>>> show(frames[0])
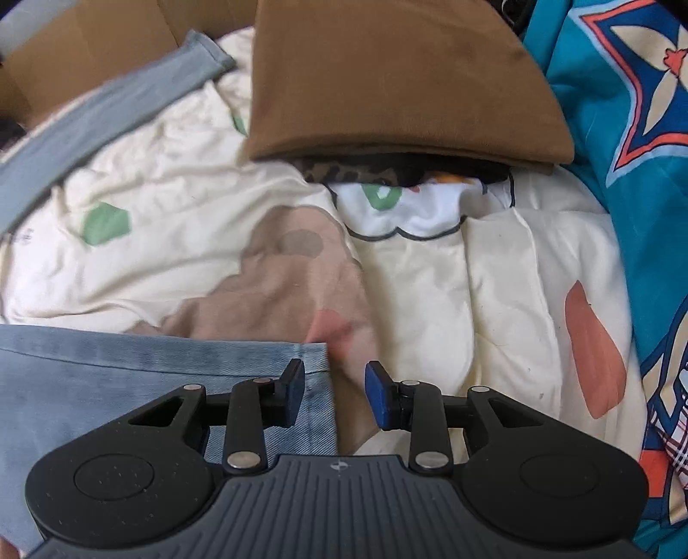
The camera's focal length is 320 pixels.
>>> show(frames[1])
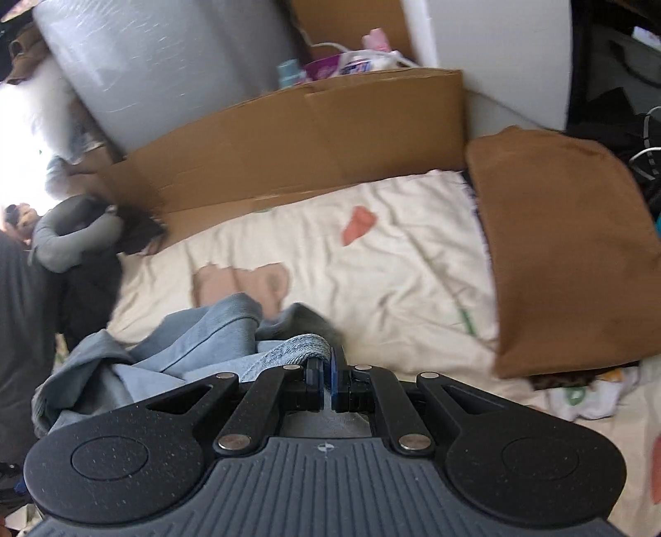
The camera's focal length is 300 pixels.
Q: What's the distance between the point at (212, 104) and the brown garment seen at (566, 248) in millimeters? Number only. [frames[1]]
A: 647
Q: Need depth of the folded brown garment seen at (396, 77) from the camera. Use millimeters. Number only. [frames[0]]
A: 202
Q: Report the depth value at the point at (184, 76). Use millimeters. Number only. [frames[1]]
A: 472
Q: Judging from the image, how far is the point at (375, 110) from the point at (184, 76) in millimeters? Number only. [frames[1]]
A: 392
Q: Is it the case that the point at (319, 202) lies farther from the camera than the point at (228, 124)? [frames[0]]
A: No
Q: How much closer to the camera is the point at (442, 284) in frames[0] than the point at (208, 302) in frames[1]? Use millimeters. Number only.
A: 297
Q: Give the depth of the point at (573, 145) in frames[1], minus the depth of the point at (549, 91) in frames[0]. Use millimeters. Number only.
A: 101
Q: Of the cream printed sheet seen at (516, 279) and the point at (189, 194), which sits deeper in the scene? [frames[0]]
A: point at (189, 194)
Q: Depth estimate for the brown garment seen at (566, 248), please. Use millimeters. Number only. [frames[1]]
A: 255
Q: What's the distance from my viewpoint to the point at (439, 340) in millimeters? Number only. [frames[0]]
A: 197
